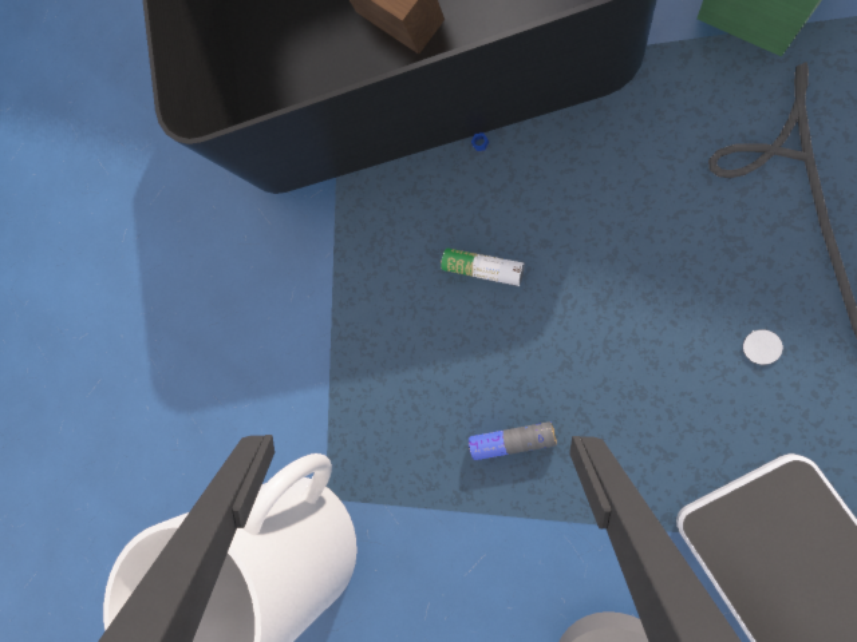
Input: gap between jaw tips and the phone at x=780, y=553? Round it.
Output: 24 cm
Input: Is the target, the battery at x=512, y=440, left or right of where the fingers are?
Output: right
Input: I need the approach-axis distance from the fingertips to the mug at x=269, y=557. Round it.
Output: 8 cm
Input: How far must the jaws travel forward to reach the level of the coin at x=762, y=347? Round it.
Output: 14 cm
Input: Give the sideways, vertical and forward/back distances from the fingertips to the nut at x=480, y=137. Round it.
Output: 4 cm right / 5 cm up / 25 cm forward
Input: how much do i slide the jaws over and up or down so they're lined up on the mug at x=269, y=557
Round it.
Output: 8 cm left / 13 cm down
